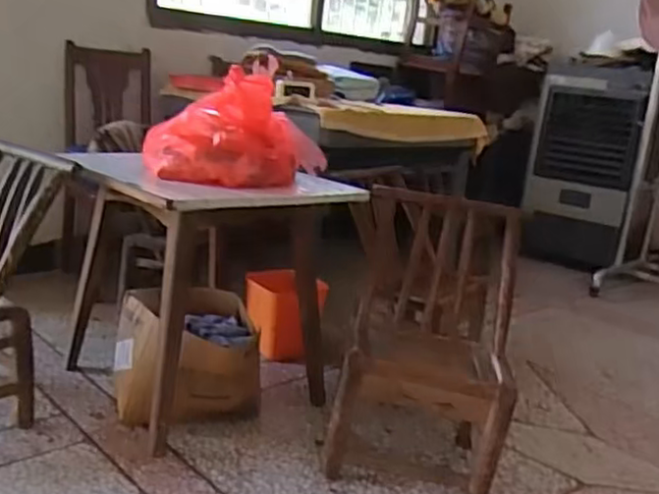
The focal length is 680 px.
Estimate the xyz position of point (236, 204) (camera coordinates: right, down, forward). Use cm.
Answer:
(-20.8, -9.4, 150.9)

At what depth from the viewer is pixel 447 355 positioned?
1.59m

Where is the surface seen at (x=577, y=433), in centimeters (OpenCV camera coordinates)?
(71.1, 53.5, 201.7)

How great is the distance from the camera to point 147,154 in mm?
1736

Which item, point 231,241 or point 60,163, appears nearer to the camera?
point 60,163

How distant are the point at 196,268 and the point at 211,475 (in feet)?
2.86

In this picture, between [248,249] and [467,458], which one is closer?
[467,458]

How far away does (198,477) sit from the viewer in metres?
1.53

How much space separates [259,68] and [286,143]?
222 millimetres

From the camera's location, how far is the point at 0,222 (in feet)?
5.73

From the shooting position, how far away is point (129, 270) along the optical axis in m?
2.39

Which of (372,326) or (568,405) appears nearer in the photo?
(372,326)

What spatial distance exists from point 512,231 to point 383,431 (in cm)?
63.1

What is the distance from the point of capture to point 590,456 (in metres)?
1.89

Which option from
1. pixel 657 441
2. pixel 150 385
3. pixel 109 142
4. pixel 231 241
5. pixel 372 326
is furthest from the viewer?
pixel 231 241

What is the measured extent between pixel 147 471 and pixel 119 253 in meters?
1.00

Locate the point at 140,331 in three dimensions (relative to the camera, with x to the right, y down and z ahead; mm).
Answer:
(-493, 221, 1760)

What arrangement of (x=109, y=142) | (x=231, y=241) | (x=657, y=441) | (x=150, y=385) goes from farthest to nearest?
(x=231, y=241), (x=109, y=142), (x=657, y=441), (x=150, y=385)

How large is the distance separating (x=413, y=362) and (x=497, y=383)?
207 millimetres

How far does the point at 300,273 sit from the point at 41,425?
0.77 m

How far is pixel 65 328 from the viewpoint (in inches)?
87.06

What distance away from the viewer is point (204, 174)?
5.463 ft

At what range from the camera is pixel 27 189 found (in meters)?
1.75
